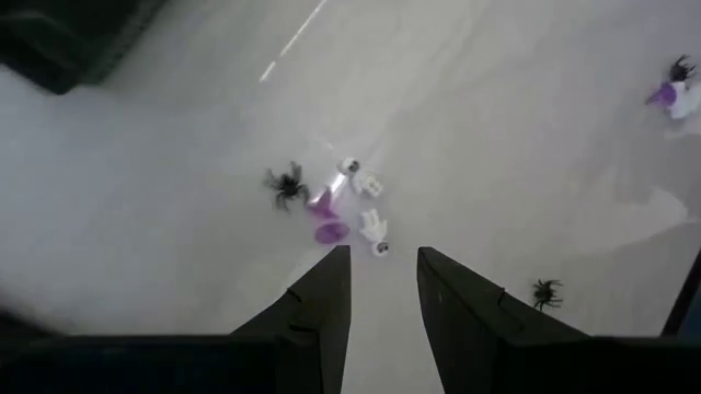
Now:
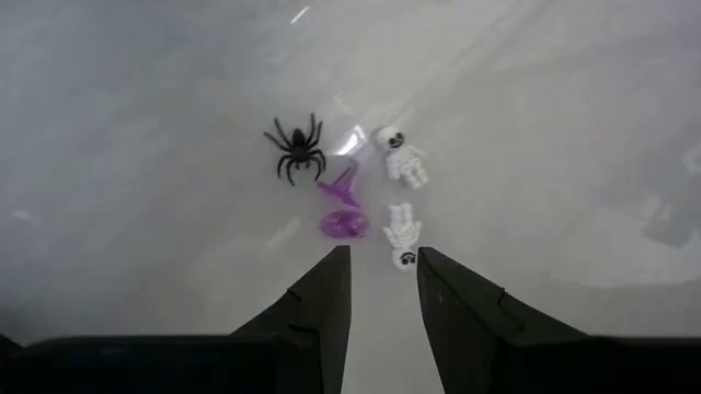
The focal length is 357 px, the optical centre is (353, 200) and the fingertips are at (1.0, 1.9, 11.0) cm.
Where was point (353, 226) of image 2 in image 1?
[338, 233]
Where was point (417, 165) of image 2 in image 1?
[373, 180]
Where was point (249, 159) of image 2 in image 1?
[251, 200]
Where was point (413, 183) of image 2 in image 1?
[373, 193]
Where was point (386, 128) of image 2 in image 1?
[345, 159]
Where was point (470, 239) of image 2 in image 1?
[436, 228]
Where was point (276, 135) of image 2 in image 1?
[271, 180]
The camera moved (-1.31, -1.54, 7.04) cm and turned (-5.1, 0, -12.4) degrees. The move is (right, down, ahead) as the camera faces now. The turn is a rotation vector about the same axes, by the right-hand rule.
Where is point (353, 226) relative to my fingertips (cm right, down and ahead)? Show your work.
In image 1: (338, 233)
Lens distortion: small
Without the rotation = (338, 233) rotated by (5.1, 0, 12.4) degrees = (335, 197)
Parallax in y = 197 - 226 = -29 px
Pixels from centre = 197 - 200 = -3 px
Depth = (focal length × move down - pixels from centre × move ahead) / parallax = (357 × (-1.54) - (-3) × 7.04) / (-29) = (-549.78 - (-21.12)) / (-29) = -528.66 / (-29) = 18.2 cm
Right of the camera = (x - centre x) × depth / focal length = (353 - 353) × 18.2 / 357 = 0.0 cm
Down from the camera = (y - centre y) × depth / focal length = (226 - 200) × 18.2 / 357 = 1.3 cm
From the fingertips = (right, down, depth) - fingertips = (0.0, 1.3, 18.2) - (1.0, 1.9, 11.0) = (-1.0, -0.6, 7.2) cm
If I closed now, would that point be between the fingertips? no
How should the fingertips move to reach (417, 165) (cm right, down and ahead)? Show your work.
In image 1: (373, 180)
Lens distortion: small
Without the rotation = (373, 180) rotated by (5.1, 0, 12.4) degrees = (380, 153)
Parallax in x = 380 - 417 = -37 px
Pixels from centre = 380 - 353 = 27 px
Depth = (focal length × move right - pixels from centre × move ahead) / parallax = (357 × (-1.31) - 27 × 7.04) / (-37) = (-467.67 - 190.08) / (-37) = -657.75 / (-37) = 17.8 cm
Right of the camera = (x - centre x) × depth / focal length = (417 - 353) × 17.8 / 357 = 3.2 cm
Down from the camera = (y - centre y) × depth / focal length = (165 - 200) × 17.8 / 357 = -1.7 cm
From the fingertips = (right, down, depth) - fingertips = (3.2, -1.7, 17.8) - (1.0, 1.9, 11.0) = (2.2, -3.6, 6.8) cm
If I closed now, would that point be between the fingertips? no
